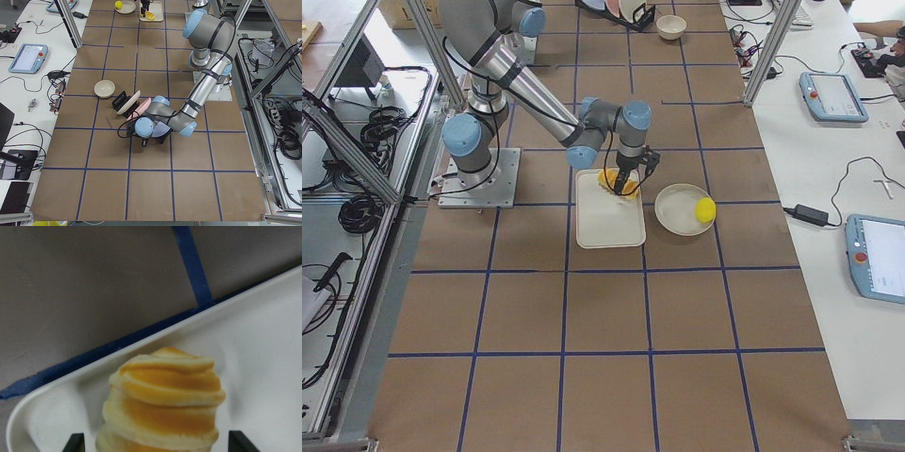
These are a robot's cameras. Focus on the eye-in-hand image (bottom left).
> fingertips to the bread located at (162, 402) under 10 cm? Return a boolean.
True
